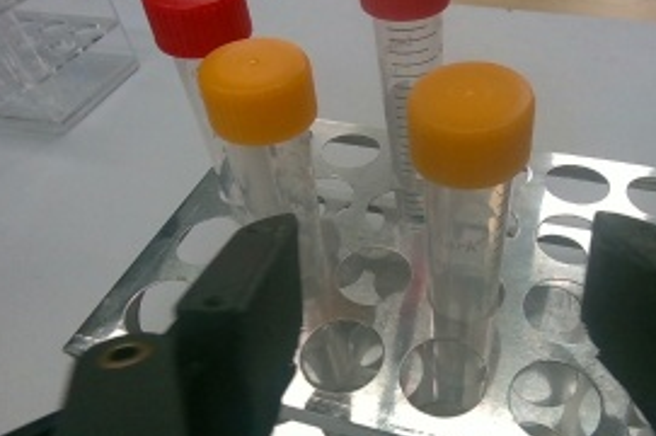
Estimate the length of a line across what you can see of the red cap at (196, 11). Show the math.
Physical size: about 1.9 cm
Opposite edges: (150, 23), (242, 0)
Apparent size = sqrt((242 - 150)^2 + (23 - 0)^2) = 95 px
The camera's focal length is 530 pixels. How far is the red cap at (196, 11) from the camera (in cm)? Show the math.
Depth = focal length * physical size / apparent size = 530 * 1.9 / 95 = 10.6 cm
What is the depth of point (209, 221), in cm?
14.7
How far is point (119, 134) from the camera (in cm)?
30.7
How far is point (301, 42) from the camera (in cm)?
37.6
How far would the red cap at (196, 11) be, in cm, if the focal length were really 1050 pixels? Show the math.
Depth = focal length * physical size / apparent size = 1050 * 1.9 / 95 = 21.0 cm
